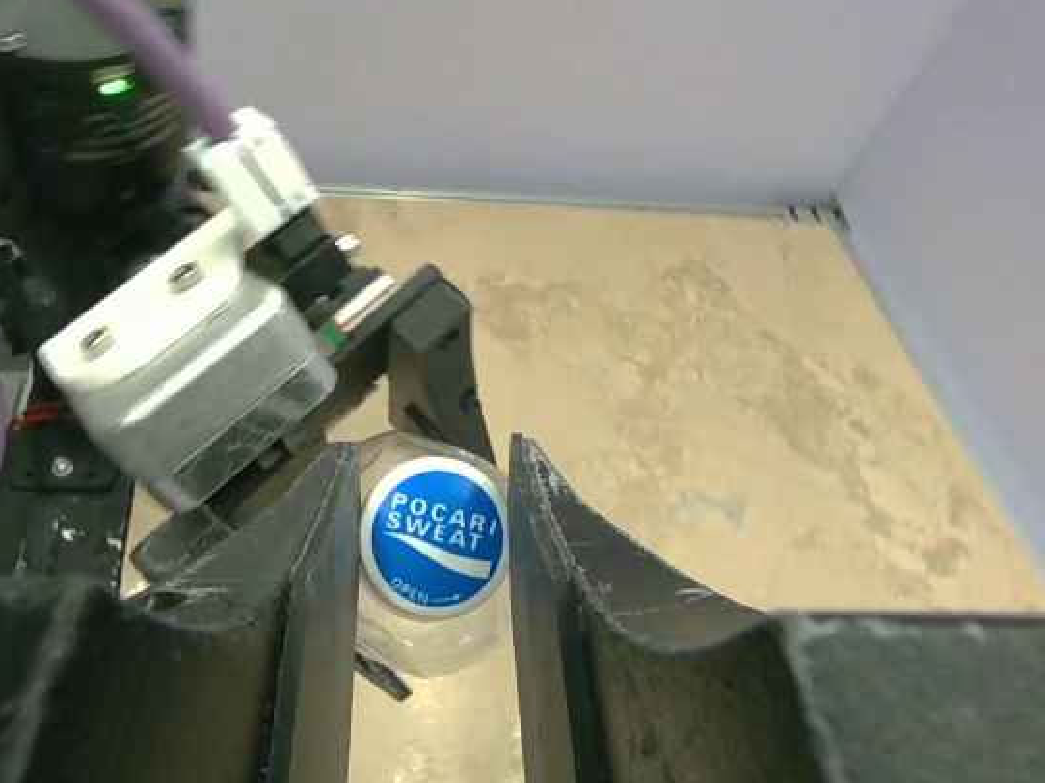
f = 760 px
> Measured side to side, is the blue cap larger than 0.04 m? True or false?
False.
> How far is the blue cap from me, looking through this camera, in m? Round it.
0.12 m.
